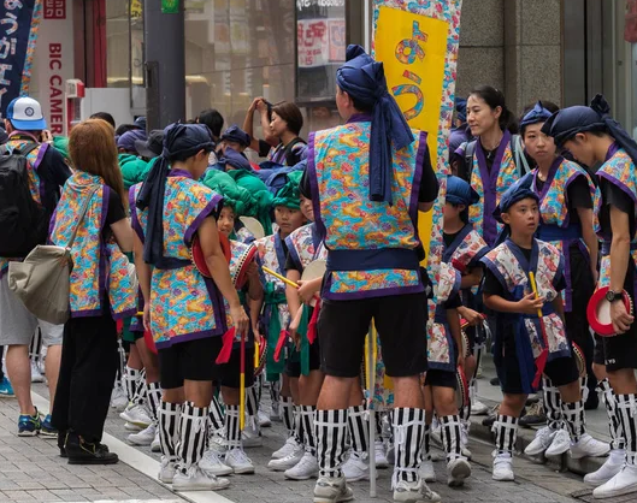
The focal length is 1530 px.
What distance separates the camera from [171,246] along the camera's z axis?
25.6 ft

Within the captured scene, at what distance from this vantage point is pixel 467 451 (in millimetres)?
8497

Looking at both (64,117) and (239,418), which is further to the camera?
(64,117)

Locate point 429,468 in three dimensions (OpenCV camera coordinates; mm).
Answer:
(589, 1156, 8161)

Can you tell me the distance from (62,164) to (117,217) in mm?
1055

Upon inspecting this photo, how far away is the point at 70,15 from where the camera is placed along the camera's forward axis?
26418mm

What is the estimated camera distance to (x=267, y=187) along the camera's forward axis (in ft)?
30.5

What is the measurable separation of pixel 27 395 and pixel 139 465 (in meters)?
1.29

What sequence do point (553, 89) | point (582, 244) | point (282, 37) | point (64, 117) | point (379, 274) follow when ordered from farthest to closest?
point (64, 117) → point (282, 37) → point (553, 89) → point (582, 244) → point (379, 274)

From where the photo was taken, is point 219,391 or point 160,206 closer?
point 160,206

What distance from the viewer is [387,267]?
734 cm

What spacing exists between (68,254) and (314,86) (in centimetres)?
594

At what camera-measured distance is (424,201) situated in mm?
7376

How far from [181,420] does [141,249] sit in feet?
2.99

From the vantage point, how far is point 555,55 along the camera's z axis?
12.9 meters

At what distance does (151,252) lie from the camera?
306 inches

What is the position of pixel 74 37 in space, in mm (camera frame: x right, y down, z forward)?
(-4211, -3682, 26343)

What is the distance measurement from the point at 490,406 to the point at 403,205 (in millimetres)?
3248

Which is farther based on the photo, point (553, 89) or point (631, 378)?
point (553, 89)

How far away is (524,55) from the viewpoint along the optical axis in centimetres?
1294

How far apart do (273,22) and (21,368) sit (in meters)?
7.09

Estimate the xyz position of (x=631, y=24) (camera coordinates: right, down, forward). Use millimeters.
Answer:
(2412, -1749, 11801)

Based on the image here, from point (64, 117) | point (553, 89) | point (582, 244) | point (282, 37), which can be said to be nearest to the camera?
point (582, 244)
